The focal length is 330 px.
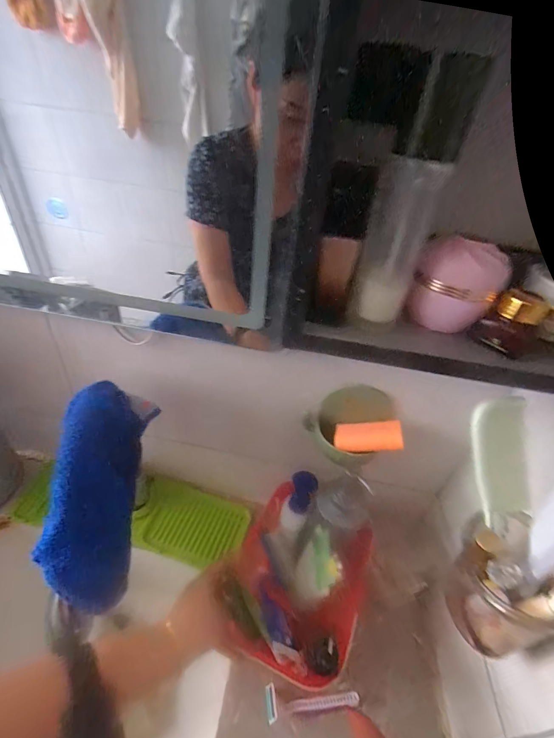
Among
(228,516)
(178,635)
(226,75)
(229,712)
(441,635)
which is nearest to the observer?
(178,635)

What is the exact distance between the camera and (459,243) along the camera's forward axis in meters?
0.242

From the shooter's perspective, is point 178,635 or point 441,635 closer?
point 178,635

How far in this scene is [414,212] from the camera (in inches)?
8.86

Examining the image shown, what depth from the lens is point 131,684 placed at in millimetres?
295

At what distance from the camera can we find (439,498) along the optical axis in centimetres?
50.5

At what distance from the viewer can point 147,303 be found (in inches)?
14.84

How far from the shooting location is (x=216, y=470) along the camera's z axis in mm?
575

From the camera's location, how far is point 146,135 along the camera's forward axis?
6.885 ft

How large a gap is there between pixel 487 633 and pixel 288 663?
0.207m

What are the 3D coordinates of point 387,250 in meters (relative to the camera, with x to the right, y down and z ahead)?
(0.079, -0.085, 0.241)

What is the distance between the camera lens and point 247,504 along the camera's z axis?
0.596 metres

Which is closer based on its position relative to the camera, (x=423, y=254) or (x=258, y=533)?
(x=423, y=254)

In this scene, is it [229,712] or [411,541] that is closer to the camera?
[229,712]

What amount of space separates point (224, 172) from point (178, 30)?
0.920m

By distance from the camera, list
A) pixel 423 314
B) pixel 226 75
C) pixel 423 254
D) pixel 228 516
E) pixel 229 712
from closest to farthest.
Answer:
pixel 423 254 < pixel 423 314 < pixel 229 712 < pixel 228 516 < pixel 226 75

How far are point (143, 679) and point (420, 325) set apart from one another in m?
0.396

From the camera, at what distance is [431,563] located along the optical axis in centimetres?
49.6

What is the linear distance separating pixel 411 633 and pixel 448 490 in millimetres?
205

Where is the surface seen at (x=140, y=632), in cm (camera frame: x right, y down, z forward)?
(-12.6, 24.4, 30.9)

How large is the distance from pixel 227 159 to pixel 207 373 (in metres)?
0.418

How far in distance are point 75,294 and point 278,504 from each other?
1.261 ft

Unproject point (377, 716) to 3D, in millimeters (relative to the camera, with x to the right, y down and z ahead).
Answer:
(128, 442, 426)
